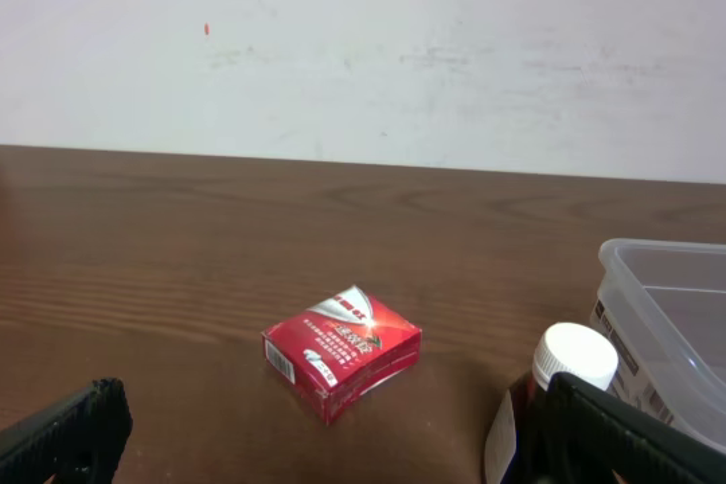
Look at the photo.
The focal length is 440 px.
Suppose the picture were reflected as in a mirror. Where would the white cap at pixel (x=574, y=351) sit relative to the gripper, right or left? left
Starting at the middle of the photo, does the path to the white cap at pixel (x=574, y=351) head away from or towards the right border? towards
